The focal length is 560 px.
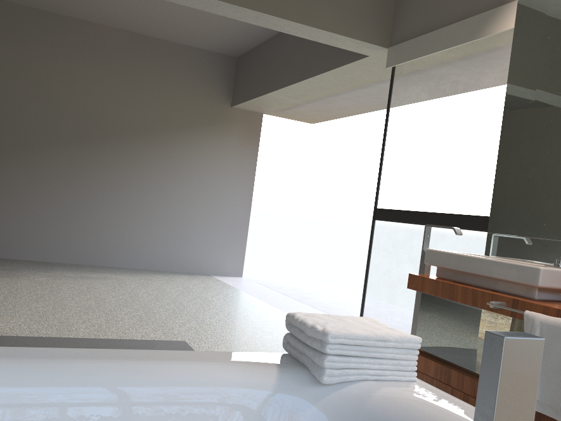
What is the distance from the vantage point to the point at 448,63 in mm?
9481

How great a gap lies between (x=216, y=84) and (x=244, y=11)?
3.73 m

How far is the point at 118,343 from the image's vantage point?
3495 mm

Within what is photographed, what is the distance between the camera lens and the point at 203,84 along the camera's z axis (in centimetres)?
752

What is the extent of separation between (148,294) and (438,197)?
3261 millimetres

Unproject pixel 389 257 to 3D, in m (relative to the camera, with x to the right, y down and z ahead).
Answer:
(1.31, 0.56, 6.77)

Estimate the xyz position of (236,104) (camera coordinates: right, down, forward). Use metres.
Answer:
(-0.58, -1.41, 7.49)

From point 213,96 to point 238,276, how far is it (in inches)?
98.5

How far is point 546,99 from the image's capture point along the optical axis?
2955mm

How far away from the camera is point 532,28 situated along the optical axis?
10.2 ft

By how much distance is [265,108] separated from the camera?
7441 mm

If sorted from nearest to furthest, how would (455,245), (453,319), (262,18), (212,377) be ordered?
(212,377) → (453,319) → (262,18) → (455,245)

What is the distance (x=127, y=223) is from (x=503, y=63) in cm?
609

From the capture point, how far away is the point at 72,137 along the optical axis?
270 inches

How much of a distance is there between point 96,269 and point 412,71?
660 cm

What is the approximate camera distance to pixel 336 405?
1509 millimetres

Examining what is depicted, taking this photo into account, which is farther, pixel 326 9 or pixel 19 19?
pixel 19 19

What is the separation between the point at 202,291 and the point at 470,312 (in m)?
3.81

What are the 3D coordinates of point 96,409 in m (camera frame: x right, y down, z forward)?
(-0.44, 0.48, 1.33)

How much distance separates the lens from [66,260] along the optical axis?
690 cm

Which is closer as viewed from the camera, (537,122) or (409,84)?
(537,122)

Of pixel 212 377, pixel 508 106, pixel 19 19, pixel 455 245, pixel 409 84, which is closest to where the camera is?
pixel 212 377

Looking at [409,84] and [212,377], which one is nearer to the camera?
[212,377]
